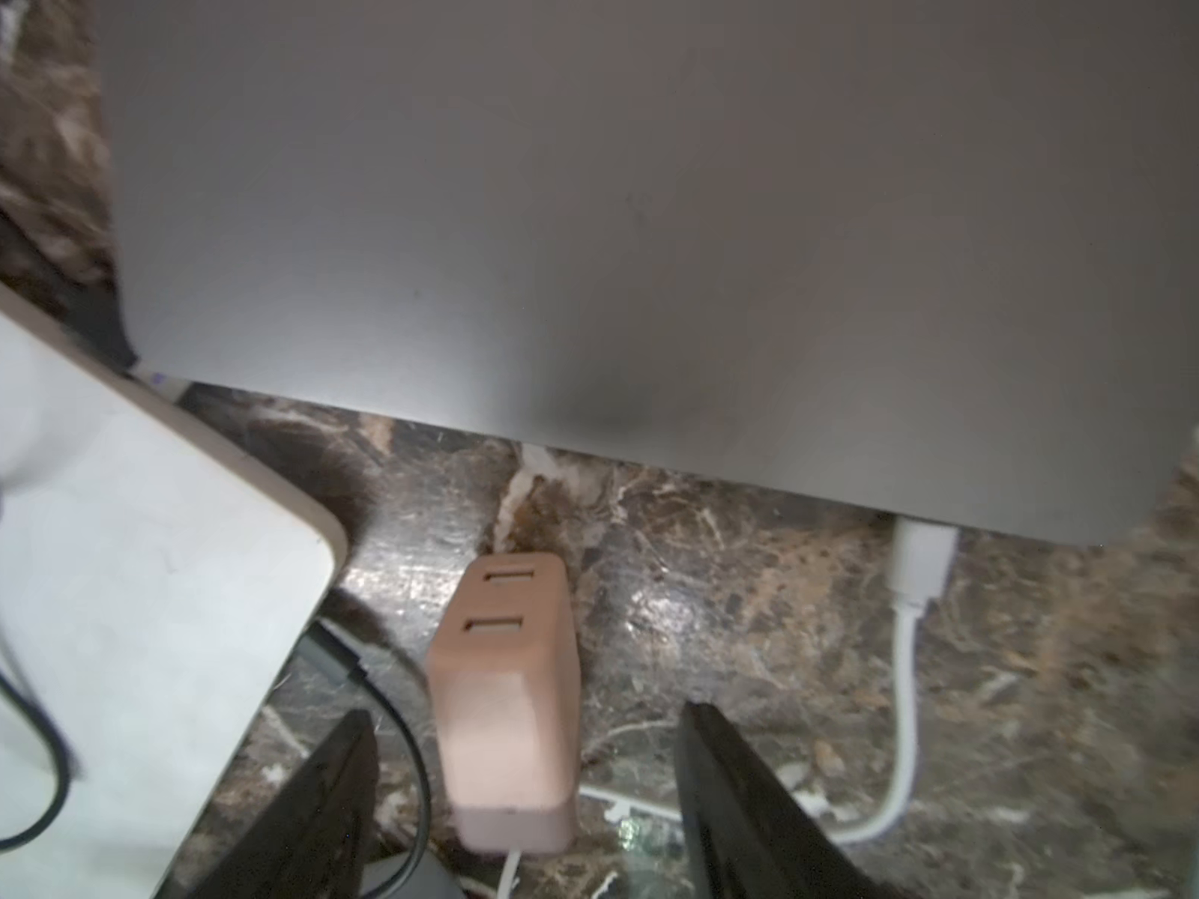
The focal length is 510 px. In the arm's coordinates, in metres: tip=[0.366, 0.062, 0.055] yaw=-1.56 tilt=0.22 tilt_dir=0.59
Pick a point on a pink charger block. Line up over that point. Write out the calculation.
Pink charger block: pixel (504, 701)
Spot straight below the gripper: (532, 732)
Gap right in the picture ≈ -0.005 m
Gap up in the picture ≈ 0.006 m
Picture right, in the arm's axes = (cos(yaw), sin(yaw)) = (cos(-1.56), sin(-1.56)) = (0.011, -1.000)
Picture up, in the arm's axes = (-sin(yaw), cos(yaw)) = (1.000, 0.011)
Move = gap right * picture right + gap up * picture up = -0.005 * (0.011, -1.000) + 0.006 * (1.000, 0.011) = (0.006, 0.005) m
Goal = tip + move = (0.366, 0.062) + (0.006, 0.005) = (0.372, 0.067) m
Length of the move = sqrt(0.006^2 + 0.005^2) = 0.008 m
Lined up to begin with (within 0.02 m)? 0.008 < 0.02, so yes
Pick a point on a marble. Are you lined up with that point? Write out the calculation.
Marble: pixel (749, 624)
Spot straight below the gripper: (532, 732)
Gap right in the picture ≈ 0.051 m
Gap up in the picture ≈ -0.001 m
Picture right, in the arm's axes = (cos(yaw), sin(yaw)) = (cos(-1.56), sin(-1.56)) = (0.011, -1.000)
Picture up, in the arm's axes = (-sin(yaw), cos(yaw)) = (1.000, 0.011)
Move = gap right * picture right + gap up * picture up = 0.051 * (0.011, -1.000) + (-0.001) * (1.000, 0.011) = (0.000, -0.051) m
Goal = tip + move = (0.366, 0.062) + (0.000, -0.051) = (0.366, 0.011) m
Length of the move = sqrt(0.000^2 + (-0.051)^2) = 0.051 m
Lined up (within 0.02 m)? 0.051 >= 0.02, so no
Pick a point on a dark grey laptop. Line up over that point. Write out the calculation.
Dark grey laptop: pixel (668, 232)
Spot straight below the gripper: (532, 732)
Gap right in the picture ≈ 0.022 m
Gap up in the picture ≈ 0.085 m
Picture right, in the arm's axes = (cos(yaw), sin(yaw)) = (cos(-1.56), sin(-1.56)) = (0.011, -1.000)
Picture up, in the arm's axes = (-sin(yaw), cos(yaw)) = (1.000, 0.011)
Move = gap right * picture right + gap up * picture up = 0.022 * (0.011, -1.000) + 0.085 * (1.000, 0.011) = (0.085, -0.021) m
Goal = tip + move = (0.366, 0.062) + (0.085, -0.021) = (0.451, 0.041) m
Length of the move = sqrt(0.085^2 + (-0.021)^2) = 0.088 m
Lined up to begin with (within 0.02 m)? 0.088 >= 0.02, so no
